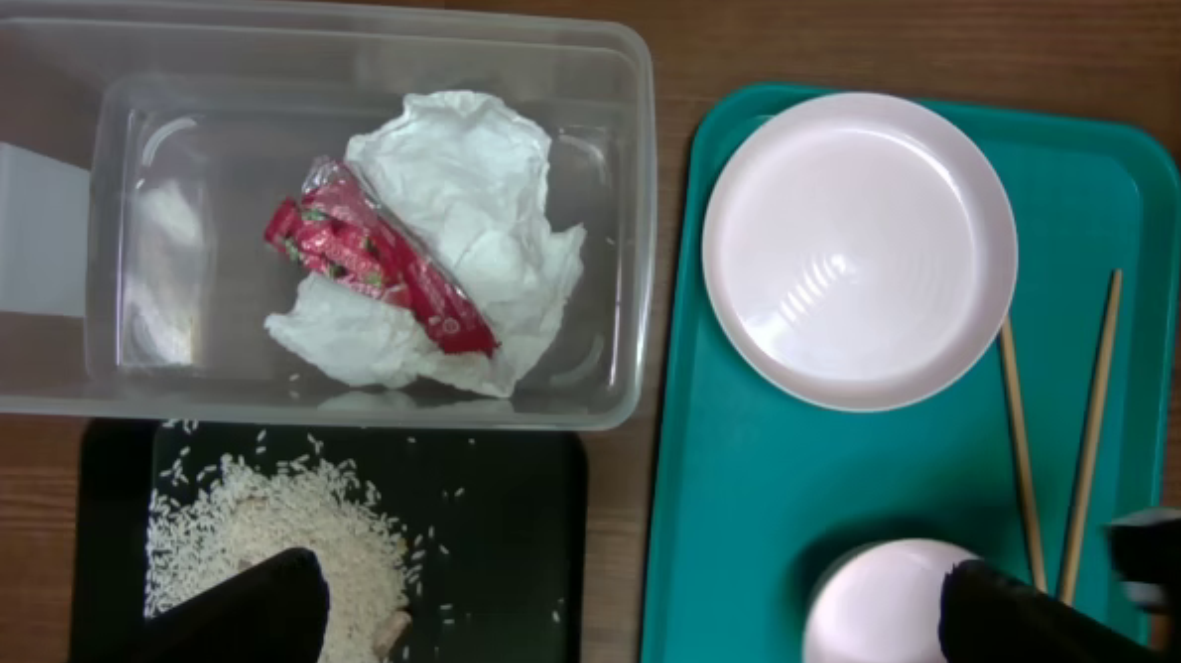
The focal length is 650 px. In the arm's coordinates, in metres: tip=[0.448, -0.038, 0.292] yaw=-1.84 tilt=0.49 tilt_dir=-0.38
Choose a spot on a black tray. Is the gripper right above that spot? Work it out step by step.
Black tray: at (497, 662)
Going straight down, the gripper lands at: (606, 428)
Gap right in the image ~ -0.064 m
Gap up in the image ~ -0.139 m
Image right, in the arm's axes = (cos(yaw), sin(yaw)) = (cos(-1.84), sin(-1.84)) = (-0.266, -0.964)
Image up, in the arm's axes = (-sin(yaw), cos(yaw)) = (0.964, -0.266)
Move = gap right * image right + gap up * image up = -0.064 * (-0.266, -0.964) + (-0.139) * (0.964, -0.266) = (-0.117, 0.099) m
Goal = tip + move = (0.448, -0.038) + (-0.117, 0.099) = (0.331, 0.061) m
Length of the move = sqrt((-0.117)**2 + 0.099**2) = 0.153 m
Lined up (within 0.02 m)? 0.153 >= 0.02, so no
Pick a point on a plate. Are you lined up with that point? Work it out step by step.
Plate: at (862, 247)
Going straight down, the gripper lands at: (606, 428)
Gap right in the image ~ 0.154 m
Gap up in the image ~ 0.111 m
Image right, in the arm's axes = (cos(yaw), sin(yaw)) = (cos(-1.84), sin(-1.84)) = (-0.266, -0.964)
Image up, in the arm's axes = (-sin(yaw), cos(yaw)) = (0.964, -0.266)
Move = gap right * image right + gap up * image up = 0.154 * (-0.266, -0.964) + 0.111 * (0.964, -0.266) = (0.066, -0.178) m
Goal = tip + move = (0.448, -0.038) + (0.066, -0.178) = (0.514, -0.216) m
Length of the move = sqrt(0.066**2 + (-0.178)**2) = 0.190 m
Lined up (within 0.02 m)? 0.190 >= 0.02, so no
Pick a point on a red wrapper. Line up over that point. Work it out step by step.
Red wrapper: at (332, 233)
Going straight down, the gripper lands at: (606, 428)
Gap right in the image ~ -0.149 m
Gap up in the image ~ 0.107 m
Image right, in the arm's axes = (cos(yaw), sin(yaw)) = (cos(-1.84), sin(-1.84)) = (-0.266, -0.964)
Image up, in the arm's axes = (-sin(yaw), cos(yaw)) = (0.964, -0.266)
Move = gap right * image right + gap up * image up = -0.149 * (-0.266, -0.964) + 0.107 * (0.964, -0.266) = (0.143, 0.115) m
Goal = tip + move = (0.448, -0.038) + (0.143, 0.115) = (0.591, 0.077) m
Length of the move = sqrt(0.143**2 + 0.115**2) = 0.184 m
Lined up already (within 0.02 m)? 0.184 >= 0.02, so no
